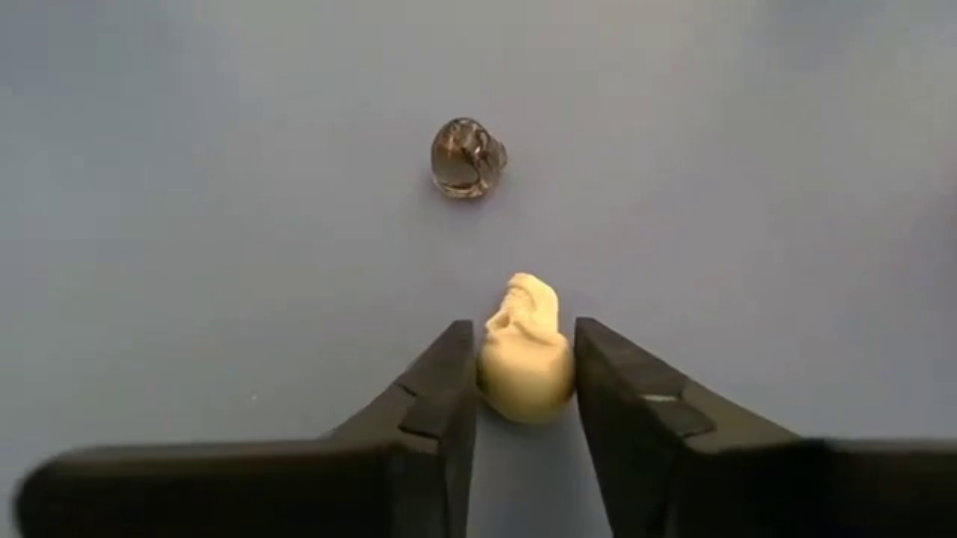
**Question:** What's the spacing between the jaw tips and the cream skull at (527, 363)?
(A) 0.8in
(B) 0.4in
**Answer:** (B)

